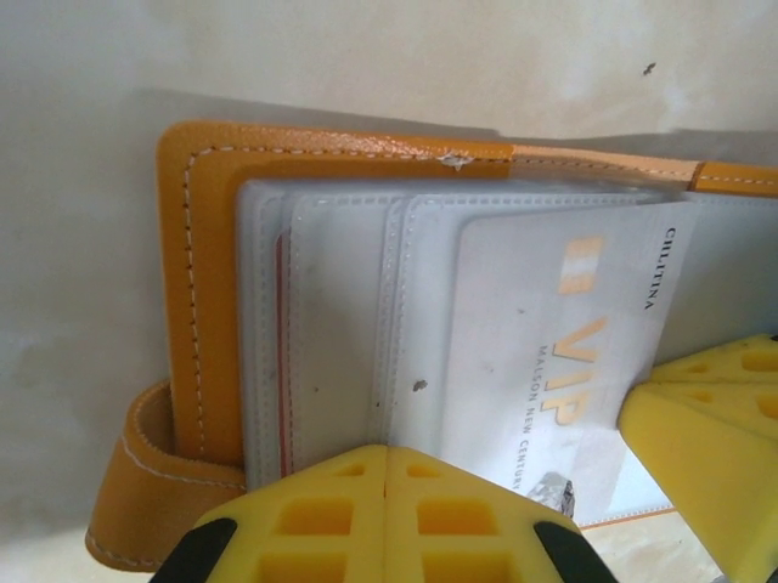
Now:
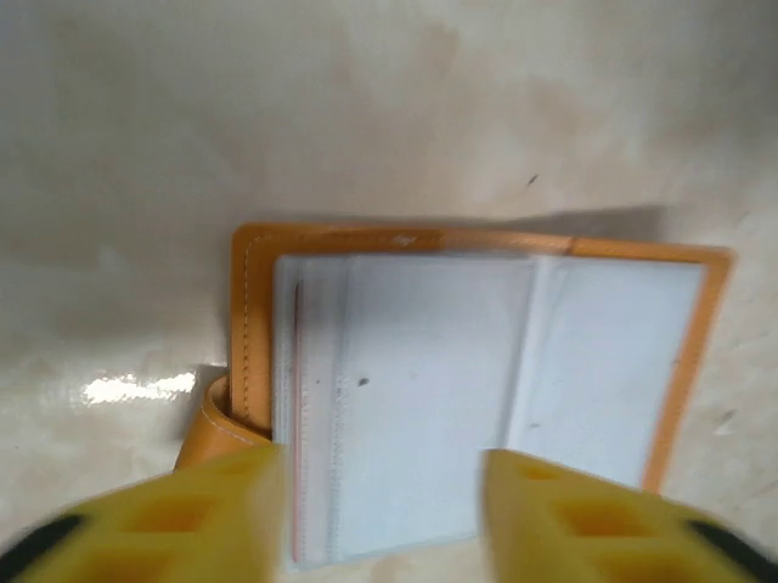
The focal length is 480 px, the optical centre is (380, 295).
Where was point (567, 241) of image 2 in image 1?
[692, 167]
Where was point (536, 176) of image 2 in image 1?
[655, 63]
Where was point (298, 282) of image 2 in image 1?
[283, 230]
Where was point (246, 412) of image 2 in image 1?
[201, 437]
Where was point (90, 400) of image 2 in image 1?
out of view
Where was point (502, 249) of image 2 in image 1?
[600, 178]
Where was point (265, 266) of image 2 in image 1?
[221, 201]
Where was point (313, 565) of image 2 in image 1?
out of view
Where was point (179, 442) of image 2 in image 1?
[98, 481]
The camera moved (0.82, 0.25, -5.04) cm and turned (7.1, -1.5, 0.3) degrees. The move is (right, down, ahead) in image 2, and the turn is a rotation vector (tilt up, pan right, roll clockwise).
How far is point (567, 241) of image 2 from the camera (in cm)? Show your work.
In image 1: (692, 167)
Lens distortion: small
With the camera's turn undone = (692, 167) rotated by (-7.1, 1.5, -0.3) degrees = (701, 226)
Shift in x = 701 - 567 = 134 px
Pixels from centre = 701 - 380 = 321 px
Depth = (focal length × move right - pixels from centre × move ahead) / shift = (480 × 0.82 - 321 × (-5.04)) / 134 = (393.6 - (-1617.84)) / 134 = 2011.44 / 134 = 15.0 cm
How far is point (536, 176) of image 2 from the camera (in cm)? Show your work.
In image 1: (655, 63)
Lens distortion: small
With the camera's turn undone = (655, 63) rotated by (-7.1, 1.5, -0.3) degrees = (657, 128)
Shift in x = 657 - 536 = 121 px
Pixels from centre = 657 - 380 = 277 px
Depth = (focal length × move right - pixels from centre × move ahead) / shift = (480 × 0.82 - 277 × (-5.04)) / 121 = (393.6 - (-1396.08)) / 121 = 1789.68 / 121 = 14.8 cm
